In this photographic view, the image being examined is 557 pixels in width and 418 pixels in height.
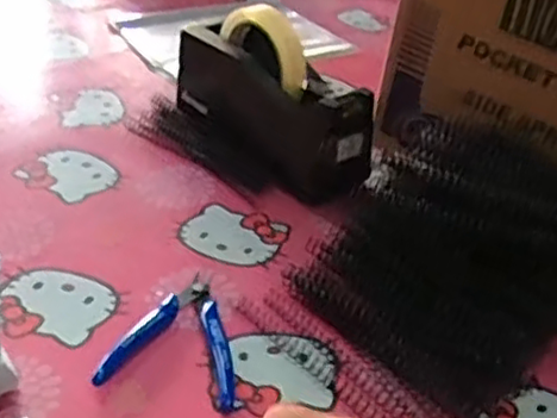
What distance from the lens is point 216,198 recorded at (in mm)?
650

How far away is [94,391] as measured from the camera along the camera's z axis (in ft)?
1.530

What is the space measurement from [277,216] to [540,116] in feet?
0.741

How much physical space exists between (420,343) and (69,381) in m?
0.228

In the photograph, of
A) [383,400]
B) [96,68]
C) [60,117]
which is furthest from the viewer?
[96,68]

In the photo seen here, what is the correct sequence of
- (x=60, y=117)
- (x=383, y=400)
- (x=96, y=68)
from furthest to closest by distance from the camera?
1. (x=96, y=68)
2. (x=60, y=117)
3. (x=383, y=400)

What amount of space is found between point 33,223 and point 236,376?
218 millimetres

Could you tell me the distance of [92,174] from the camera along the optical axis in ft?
2.173

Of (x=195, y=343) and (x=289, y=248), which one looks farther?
(x=289, y=248)

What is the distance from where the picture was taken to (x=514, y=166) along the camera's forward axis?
56.5 cm

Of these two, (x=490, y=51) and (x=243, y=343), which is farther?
(x=490, y=51)

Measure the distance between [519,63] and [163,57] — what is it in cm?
42.7

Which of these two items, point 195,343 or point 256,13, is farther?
point 256,13

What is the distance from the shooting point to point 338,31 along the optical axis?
1.018 m

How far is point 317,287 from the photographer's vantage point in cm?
54.5

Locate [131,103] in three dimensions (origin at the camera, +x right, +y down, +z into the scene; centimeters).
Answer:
(-14.9, -10.7, 76.7)

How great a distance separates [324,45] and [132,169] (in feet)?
1.381

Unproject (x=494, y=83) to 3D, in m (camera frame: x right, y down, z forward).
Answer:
(0.179, -0.104, 0.634)

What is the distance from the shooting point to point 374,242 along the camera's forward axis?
0.548 metres

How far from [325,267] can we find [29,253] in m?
0.221

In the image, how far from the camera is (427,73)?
0.666 metres

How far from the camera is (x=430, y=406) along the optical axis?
1.595 ft

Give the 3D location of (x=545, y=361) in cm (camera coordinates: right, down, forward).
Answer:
(18.3, 10.4, 52.6)
